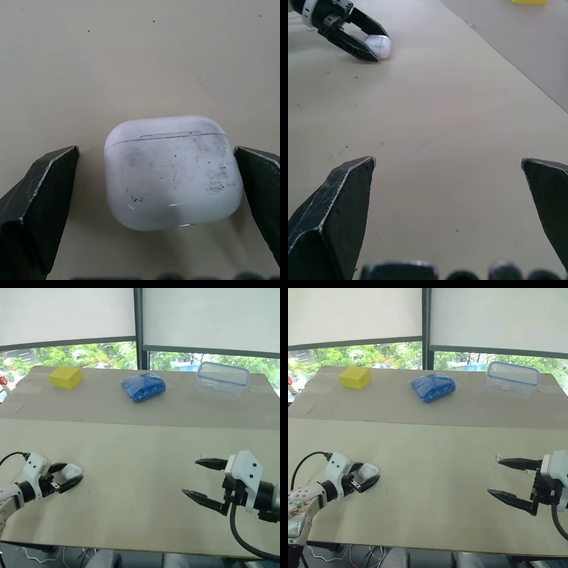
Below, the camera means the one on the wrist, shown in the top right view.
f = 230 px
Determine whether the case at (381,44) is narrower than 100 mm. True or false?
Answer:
true
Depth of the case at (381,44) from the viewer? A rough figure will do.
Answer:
36 cm
